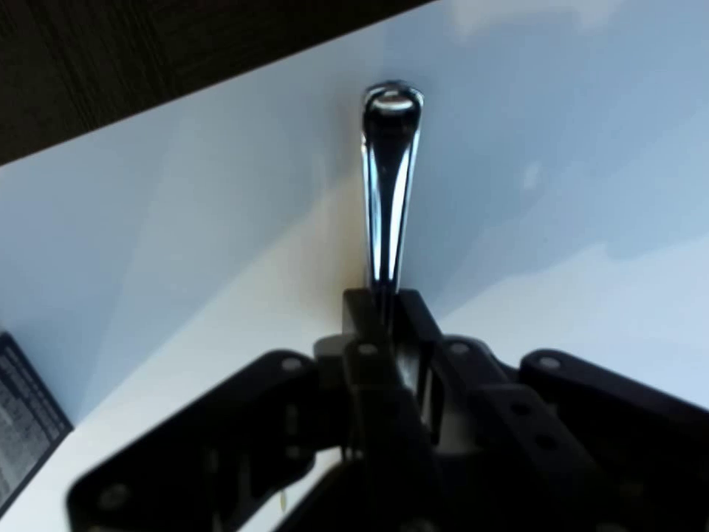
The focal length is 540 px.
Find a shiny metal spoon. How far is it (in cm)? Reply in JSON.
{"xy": [388, 177], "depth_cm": 15.6}
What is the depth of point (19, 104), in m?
0.78
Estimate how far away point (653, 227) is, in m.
0.17
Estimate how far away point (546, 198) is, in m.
0.17
